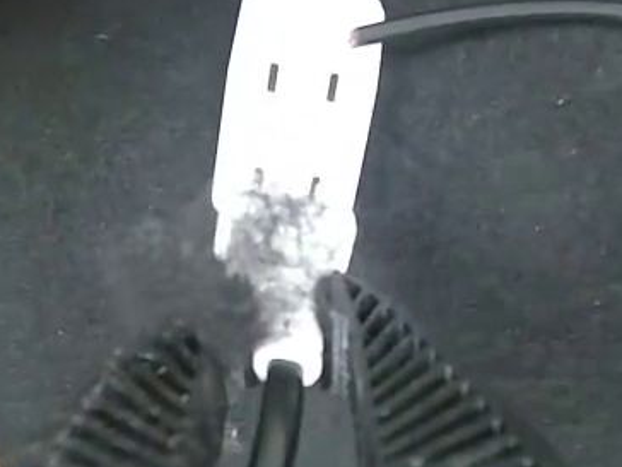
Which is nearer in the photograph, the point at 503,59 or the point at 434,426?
the point at 434,426

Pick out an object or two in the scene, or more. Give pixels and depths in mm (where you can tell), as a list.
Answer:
- outlet strip (294, 88): 146 mm
- plug (284, 312)

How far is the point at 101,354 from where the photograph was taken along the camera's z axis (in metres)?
0.204

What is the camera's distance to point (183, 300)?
0.643 ft

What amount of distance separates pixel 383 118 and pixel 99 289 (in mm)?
82

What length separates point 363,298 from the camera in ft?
0.408

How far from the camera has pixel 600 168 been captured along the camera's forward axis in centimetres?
17.8

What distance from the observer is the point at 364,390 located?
10.6 cm

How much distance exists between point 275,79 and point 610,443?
0.144 metres

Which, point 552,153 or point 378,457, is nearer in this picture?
point 378,457

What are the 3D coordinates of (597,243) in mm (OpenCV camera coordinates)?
(70, 2, 188)

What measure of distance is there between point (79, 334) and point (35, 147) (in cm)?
5.1

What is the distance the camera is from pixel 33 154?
178 millimetres

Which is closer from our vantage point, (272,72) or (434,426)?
(434,426)

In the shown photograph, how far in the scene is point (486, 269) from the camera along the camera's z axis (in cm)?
19.1

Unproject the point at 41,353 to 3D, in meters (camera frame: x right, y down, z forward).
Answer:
(-0.069, 0.031, 0.204)

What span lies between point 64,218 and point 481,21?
106 mm

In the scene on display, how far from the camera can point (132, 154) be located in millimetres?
178
